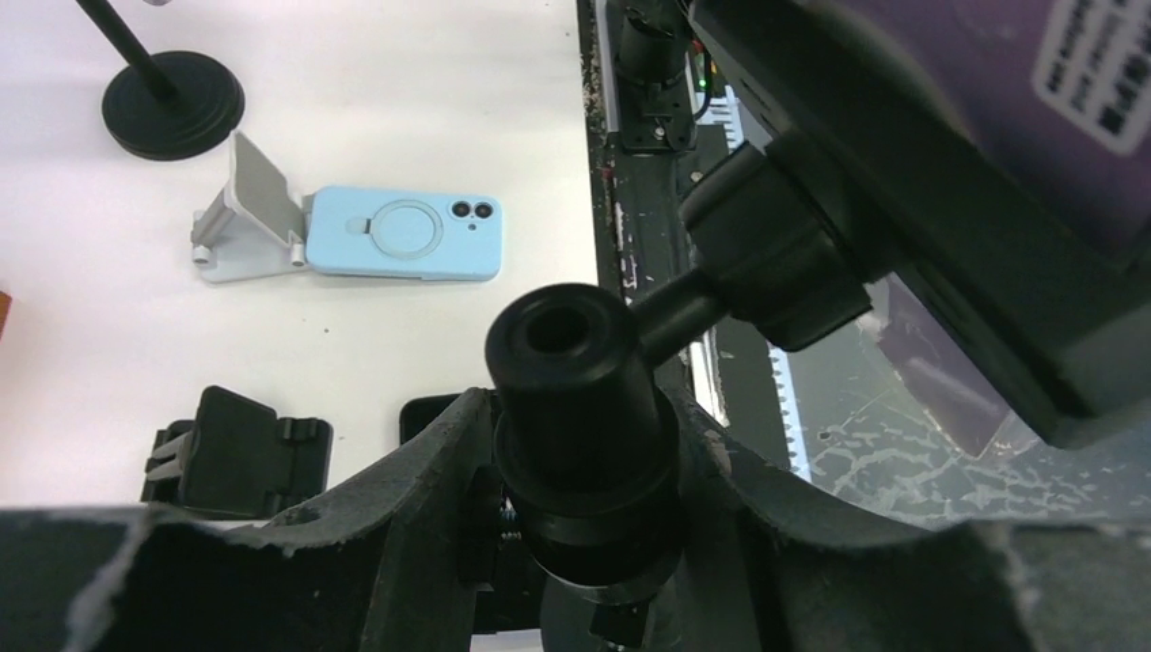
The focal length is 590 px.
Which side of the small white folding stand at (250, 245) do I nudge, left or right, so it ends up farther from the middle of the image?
right

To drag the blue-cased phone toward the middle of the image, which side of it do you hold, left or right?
right

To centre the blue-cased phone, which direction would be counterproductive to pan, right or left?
right

